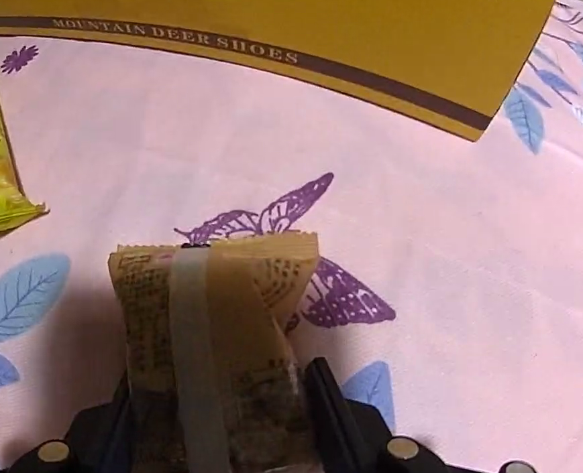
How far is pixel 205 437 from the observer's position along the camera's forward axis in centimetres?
8.3

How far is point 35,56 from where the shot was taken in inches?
7.49

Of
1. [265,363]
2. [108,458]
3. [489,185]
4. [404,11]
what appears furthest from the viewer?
[489,185]

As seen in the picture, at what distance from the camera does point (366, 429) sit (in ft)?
0.270

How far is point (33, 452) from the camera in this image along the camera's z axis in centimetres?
6.1

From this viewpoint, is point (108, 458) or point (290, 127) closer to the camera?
point (108, 458)

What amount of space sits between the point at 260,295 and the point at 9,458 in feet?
0.334

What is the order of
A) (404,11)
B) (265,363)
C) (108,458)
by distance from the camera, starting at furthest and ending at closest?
(404,11), (265,363), (108,458)

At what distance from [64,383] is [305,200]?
0.108 metres

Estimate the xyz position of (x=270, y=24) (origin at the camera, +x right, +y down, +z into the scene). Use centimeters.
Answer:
(-0.6, -9.1, 16.0)

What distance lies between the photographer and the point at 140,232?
5.61 inches

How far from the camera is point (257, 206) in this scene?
15.2 centimetres

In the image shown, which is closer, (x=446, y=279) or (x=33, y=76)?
(x=446, y=279)

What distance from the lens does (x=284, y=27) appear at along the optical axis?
16.0 cm

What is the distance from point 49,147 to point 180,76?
7.0 centimetres

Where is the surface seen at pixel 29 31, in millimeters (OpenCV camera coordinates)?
(-154, -133, 194)

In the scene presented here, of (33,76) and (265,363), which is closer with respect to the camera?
(265,363)

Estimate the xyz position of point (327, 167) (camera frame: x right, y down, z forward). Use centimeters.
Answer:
(1.4, -2.7, 16.3)

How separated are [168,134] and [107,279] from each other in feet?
0.224

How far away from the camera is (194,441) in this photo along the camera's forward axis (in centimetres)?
8.2

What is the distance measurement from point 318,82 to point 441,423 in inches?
5.90

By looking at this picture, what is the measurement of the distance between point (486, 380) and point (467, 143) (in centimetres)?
10.7

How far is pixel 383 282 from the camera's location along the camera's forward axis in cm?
14.2
